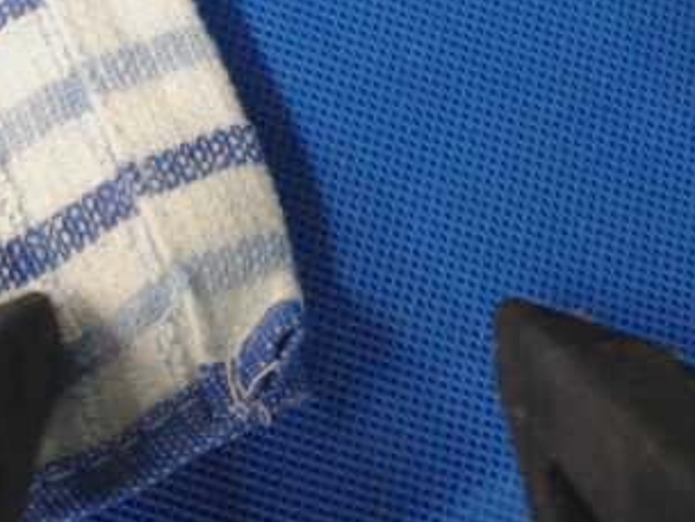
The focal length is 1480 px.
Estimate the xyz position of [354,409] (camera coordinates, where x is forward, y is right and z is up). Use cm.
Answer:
(17.3, 0.1, -1.7)

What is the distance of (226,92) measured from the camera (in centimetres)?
17.7

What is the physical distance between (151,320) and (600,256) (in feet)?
0.182

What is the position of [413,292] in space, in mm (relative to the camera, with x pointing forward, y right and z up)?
(177, 8, -4)

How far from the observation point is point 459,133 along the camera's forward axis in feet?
0.601

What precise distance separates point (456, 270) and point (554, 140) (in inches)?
0.84

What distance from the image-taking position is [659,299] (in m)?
0.182

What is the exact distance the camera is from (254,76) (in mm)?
181

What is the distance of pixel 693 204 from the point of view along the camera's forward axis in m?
0.185

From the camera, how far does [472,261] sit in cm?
17.9

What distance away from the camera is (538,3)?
0.621 feet

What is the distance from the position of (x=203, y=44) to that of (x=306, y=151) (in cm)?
1.8

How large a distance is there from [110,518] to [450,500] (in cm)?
3.9

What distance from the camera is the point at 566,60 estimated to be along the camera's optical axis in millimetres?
188

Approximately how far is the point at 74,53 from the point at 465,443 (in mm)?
65

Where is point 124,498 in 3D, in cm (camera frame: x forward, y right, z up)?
(16.5, -2.5, -2.7)

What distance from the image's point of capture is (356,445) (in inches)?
6.78
